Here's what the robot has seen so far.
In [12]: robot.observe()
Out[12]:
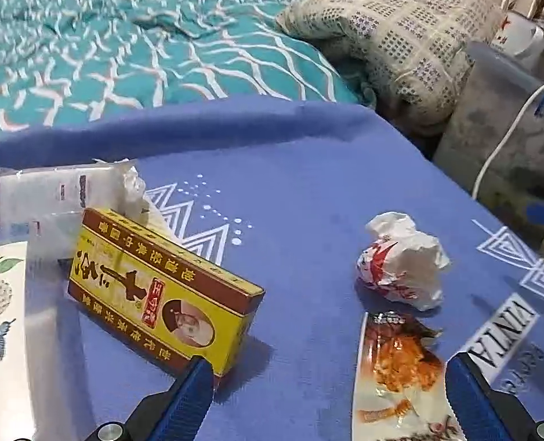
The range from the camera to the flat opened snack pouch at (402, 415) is 17 centimetres.
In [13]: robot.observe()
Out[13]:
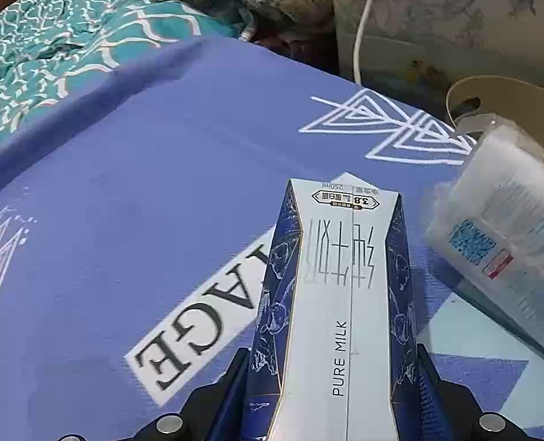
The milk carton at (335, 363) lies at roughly 9 centimetres from the camera.
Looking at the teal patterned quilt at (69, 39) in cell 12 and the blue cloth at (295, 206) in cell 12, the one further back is the teal patterned quilt.
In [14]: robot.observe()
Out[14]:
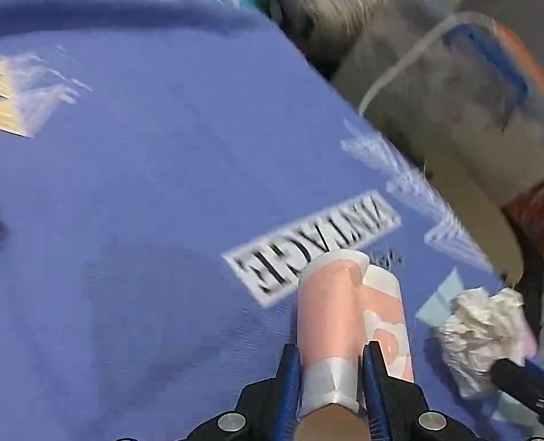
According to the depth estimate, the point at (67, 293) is 14 centimetres from the camera.
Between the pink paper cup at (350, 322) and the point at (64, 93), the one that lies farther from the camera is the point at (64, 93).
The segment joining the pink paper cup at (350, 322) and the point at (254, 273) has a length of 8 centimetres.
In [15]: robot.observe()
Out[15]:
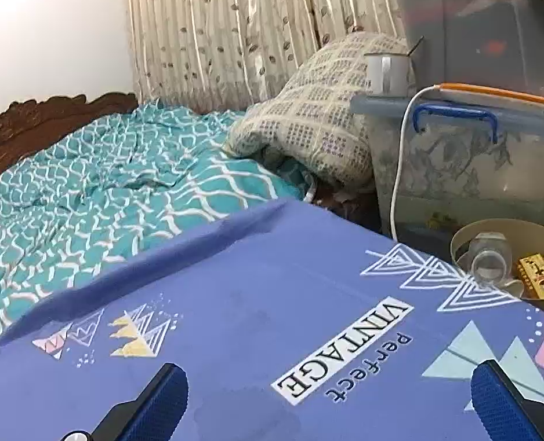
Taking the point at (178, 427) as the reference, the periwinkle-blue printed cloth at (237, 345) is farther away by 9 centimetres.
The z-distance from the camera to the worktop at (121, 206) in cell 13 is 24 centimetres.
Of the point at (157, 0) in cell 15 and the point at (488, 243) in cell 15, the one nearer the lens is the point at (488, 243) in cell 15.
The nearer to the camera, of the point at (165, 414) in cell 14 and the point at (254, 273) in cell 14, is the point at (165, 414) in cell 14.
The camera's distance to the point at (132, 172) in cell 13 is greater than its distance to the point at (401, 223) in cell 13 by 15 centimetres.
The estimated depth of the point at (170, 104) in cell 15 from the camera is 220 centimetres.
